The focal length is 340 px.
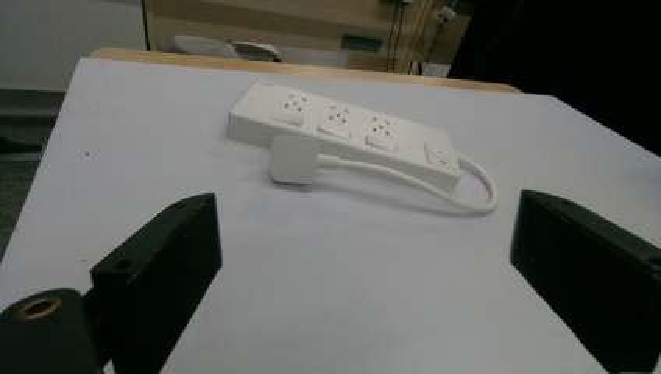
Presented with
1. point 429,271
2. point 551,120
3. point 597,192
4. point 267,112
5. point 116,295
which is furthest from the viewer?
point 551,120

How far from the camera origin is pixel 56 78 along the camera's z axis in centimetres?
123.7

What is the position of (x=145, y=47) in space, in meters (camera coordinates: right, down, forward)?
(-0.706, -0.534, 1.281)

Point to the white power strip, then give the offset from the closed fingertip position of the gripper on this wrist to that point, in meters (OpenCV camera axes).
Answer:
[343, 130], offset (0.002, -0.060, 0.198)

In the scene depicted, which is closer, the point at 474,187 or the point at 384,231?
the point at 384,231

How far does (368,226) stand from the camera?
0.256 meters

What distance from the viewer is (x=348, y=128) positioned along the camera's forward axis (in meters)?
0.318

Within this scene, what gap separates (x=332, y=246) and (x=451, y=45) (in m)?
1.787

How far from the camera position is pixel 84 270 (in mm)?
178

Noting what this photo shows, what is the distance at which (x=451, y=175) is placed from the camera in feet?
0.987

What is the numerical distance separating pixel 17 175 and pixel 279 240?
117.3cm

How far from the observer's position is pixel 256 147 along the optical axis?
303 millimetres

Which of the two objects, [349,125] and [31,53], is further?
[31,53]

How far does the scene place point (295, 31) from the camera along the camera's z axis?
144.5cm

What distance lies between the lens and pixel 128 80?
1.123 ft

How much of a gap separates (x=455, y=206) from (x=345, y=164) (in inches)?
4.41

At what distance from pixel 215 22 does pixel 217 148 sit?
125.8 cm

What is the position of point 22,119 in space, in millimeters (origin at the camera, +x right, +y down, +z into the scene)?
(-1089, -241, 1187)
